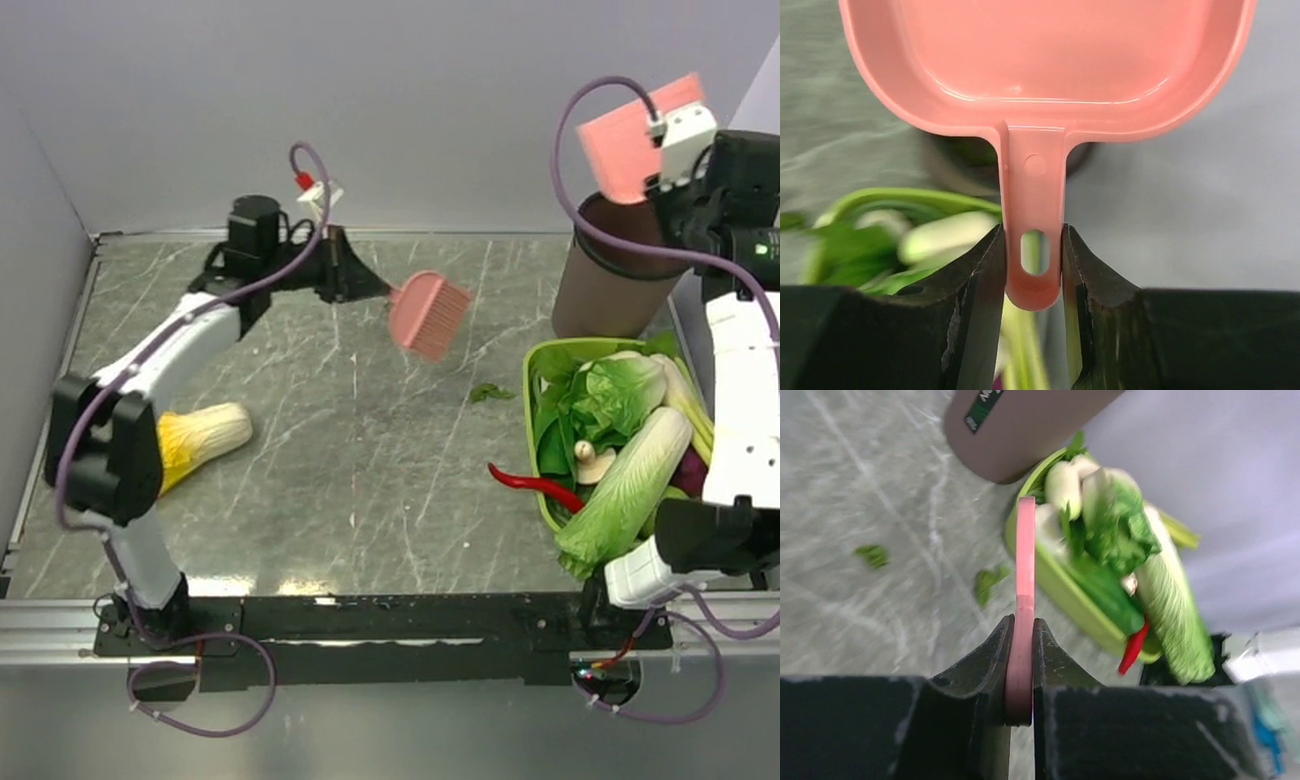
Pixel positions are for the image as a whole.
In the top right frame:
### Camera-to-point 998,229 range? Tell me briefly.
Somewhere near 134 millimetres.

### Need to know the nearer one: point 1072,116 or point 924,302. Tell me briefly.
The closer one is point 924,302.

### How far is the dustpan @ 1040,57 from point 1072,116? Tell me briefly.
roughly 27 millimetres

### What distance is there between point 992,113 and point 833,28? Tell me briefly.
Just about 487 millimetres.

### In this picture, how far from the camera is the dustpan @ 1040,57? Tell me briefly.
129 millimetres from the camera.

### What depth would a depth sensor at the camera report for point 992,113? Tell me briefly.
132 millimetres.

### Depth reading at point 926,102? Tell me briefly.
The depth is 130 millimetres.

